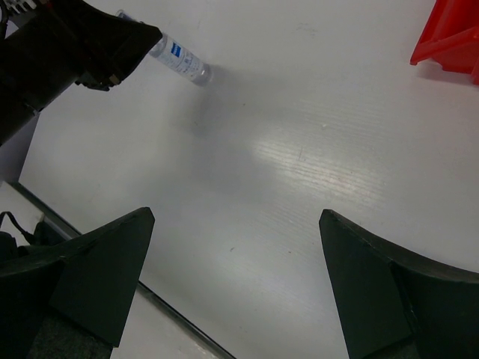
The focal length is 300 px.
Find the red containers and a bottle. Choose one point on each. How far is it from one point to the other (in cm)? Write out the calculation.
Red containers: pixel (453, 37), depth ~ 21.5 cm
Bottle: pixel (182, 63), depth ~ 37.0 cm
Gap across the image ~ 23.8 cm
Depth gap = 37.0 - 21.5 = 15.5 cm
Total distance = sqrt(gap across the image**2 + depth gap**2) = sqrt(23.8**2 + 15.5**2) = 28.4 cm
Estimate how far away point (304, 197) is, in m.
0.32
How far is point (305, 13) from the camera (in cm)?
34.6
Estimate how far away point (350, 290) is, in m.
0.10
